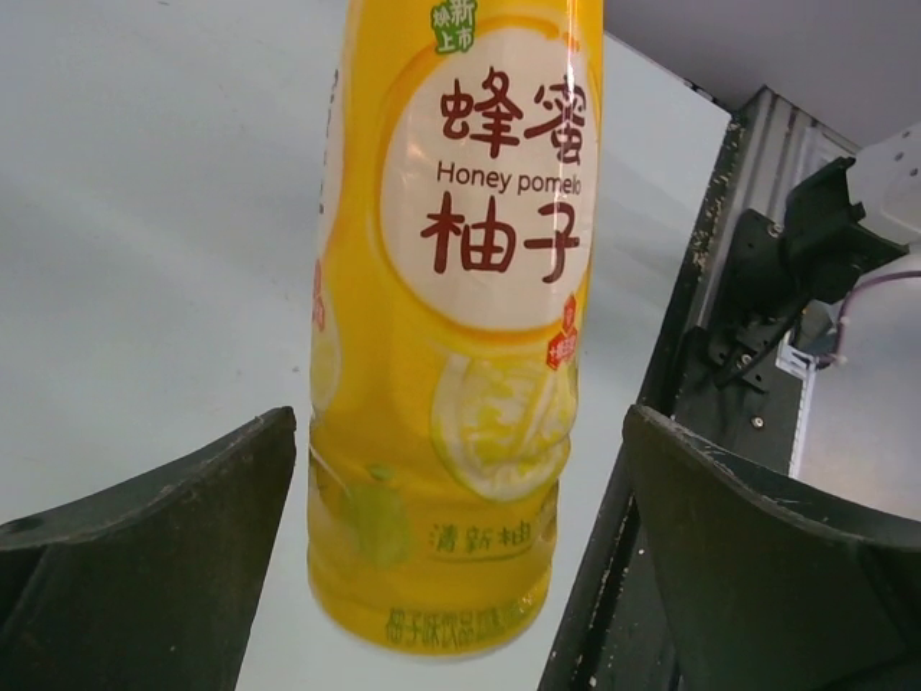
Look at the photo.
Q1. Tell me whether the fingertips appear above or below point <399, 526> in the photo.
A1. above

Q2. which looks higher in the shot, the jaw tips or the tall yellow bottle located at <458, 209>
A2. the tall yellow bottle located at <458, 209>

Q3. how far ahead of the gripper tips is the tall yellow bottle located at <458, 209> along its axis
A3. approximately 0.6 centimetres

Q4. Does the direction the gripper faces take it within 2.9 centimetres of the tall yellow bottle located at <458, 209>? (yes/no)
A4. no

